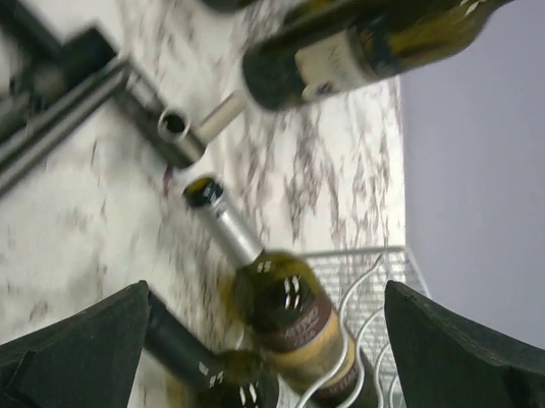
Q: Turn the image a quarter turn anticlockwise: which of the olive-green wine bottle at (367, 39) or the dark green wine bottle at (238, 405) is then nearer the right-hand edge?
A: The dark green wine bottle.
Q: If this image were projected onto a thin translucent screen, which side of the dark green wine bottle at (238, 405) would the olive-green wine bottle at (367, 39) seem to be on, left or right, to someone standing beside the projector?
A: Right.
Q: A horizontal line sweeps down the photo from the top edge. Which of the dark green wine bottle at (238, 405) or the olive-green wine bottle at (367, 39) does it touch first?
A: The olive-green wine bottle.
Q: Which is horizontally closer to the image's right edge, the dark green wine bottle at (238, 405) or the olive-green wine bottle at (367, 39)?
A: The olive-green wine bottle.
